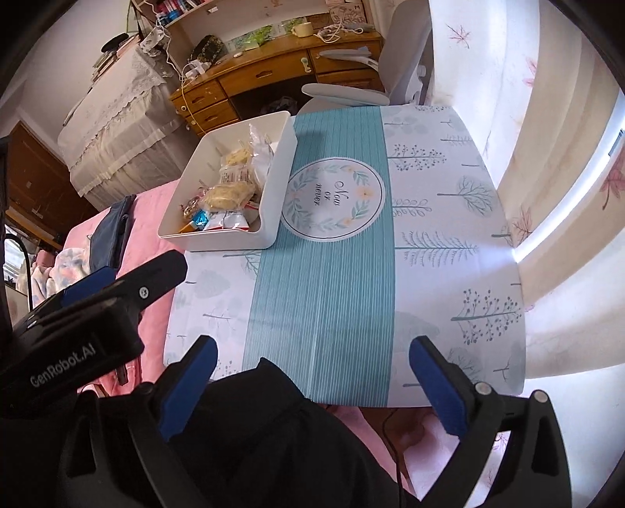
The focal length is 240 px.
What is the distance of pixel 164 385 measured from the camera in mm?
72

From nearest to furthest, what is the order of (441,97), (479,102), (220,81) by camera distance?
(479,102)
(441,97)
(220,81)

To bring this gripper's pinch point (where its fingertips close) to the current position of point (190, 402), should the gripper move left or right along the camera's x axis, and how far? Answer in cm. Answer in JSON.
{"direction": "left", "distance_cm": 5.4}

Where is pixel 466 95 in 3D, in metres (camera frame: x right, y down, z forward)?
(0.372, -0.422, 0.376)

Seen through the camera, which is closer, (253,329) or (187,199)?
(253,329)

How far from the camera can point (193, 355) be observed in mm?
94

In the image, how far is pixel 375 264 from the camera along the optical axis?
1.198 ft

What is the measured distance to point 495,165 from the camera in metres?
0.34

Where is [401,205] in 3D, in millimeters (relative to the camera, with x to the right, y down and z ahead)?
(154, -112, 391)

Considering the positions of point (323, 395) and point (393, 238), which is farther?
point (393, 238)

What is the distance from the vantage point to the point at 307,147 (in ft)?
1.65

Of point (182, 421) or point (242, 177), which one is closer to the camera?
point (182, 421)

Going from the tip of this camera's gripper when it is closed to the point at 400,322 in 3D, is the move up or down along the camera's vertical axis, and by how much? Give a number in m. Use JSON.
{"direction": "down", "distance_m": 0.041}

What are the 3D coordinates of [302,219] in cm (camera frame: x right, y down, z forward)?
(-1.9, -9.2, 43.0)

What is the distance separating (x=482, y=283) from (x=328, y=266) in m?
0.25

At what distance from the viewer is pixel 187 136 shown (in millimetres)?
1256

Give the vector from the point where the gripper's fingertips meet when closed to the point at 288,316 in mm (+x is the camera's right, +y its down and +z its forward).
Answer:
(-40, 37, 240)

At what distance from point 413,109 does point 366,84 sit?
26.81 inches

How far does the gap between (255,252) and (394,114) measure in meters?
0.48

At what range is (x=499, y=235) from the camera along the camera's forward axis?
0.32 m

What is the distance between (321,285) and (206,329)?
0.23 metres

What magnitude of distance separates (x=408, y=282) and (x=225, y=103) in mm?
1334

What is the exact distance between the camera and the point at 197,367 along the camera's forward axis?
0.09 metres

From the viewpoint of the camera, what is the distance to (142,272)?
0.295 feet

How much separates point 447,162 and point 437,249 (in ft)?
0.69

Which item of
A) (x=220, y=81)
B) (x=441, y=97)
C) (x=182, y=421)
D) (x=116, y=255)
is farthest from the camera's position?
(x=220, y=81)

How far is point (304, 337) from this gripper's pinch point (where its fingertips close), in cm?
23.2
